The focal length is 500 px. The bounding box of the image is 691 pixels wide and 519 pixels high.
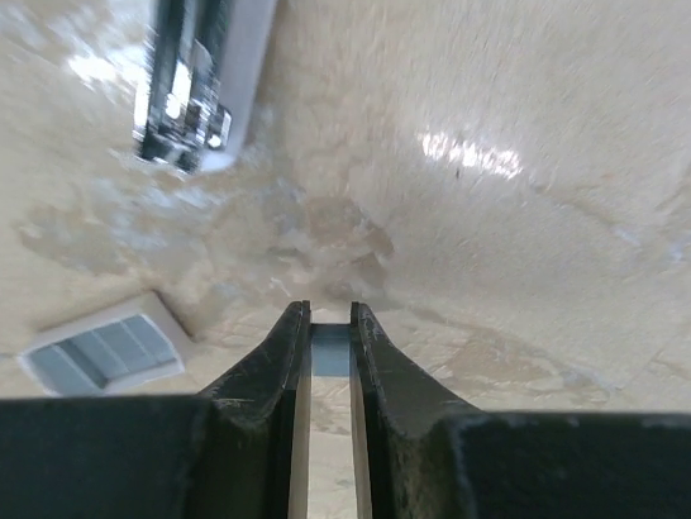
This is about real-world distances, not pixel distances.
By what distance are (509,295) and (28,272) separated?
0.563 feet

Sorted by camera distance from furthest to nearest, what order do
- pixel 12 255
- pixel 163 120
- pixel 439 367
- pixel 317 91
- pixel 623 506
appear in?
pixel 439 367
pixel 12 255
pixel 317 91
pixel 163 120
pixel 623 506

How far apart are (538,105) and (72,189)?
145 mm

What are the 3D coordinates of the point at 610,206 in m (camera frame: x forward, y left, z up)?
(0.160, -0.085, 0.017)

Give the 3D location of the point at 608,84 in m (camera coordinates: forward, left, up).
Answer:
(0.140, -0.074, 0.049)

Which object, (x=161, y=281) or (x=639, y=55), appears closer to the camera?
(x=639, y=55)

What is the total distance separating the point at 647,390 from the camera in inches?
8.09

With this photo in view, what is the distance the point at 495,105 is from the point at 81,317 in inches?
6.39

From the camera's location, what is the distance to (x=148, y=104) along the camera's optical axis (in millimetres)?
114

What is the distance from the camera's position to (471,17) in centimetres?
13.0

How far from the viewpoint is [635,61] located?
5.36 inches

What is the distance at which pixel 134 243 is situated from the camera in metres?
0.167

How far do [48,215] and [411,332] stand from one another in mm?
133

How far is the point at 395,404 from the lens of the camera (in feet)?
0.247

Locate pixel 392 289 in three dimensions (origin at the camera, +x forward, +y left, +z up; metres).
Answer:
(0.178, -0.017, -0.011)

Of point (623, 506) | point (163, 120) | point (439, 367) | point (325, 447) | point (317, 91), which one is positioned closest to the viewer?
point (623, 506)

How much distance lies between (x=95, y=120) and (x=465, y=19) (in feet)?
0.357

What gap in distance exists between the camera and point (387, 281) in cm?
17.6

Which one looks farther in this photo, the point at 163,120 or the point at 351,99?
the point at 351,99

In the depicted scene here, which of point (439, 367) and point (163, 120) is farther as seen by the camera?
point (439, 367)

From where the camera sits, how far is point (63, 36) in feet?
0.432

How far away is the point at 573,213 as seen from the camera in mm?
162

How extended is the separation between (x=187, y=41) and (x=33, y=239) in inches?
3.92
